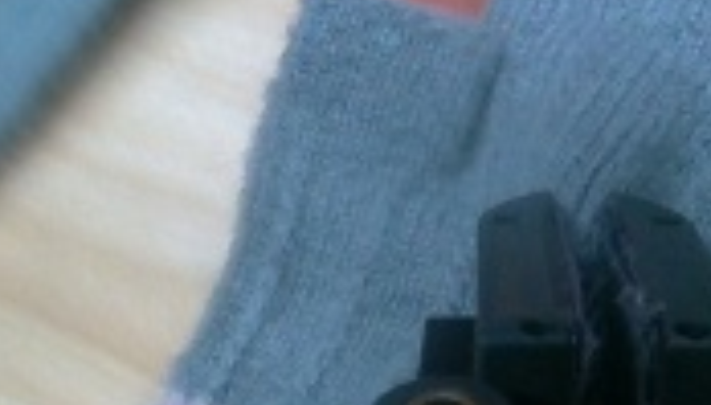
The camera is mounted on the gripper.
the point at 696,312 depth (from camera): 7.6 cm.
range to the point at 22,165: 21.7 cm.
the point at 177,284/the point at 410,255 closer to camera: The point at 410,255.
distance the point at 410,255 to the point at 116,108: 13.5 cm.
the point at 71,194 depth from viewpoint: 21.0 cm.
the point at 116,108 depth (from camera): 21.9 cm.
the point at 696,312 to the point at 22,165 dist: 17.7 cm.
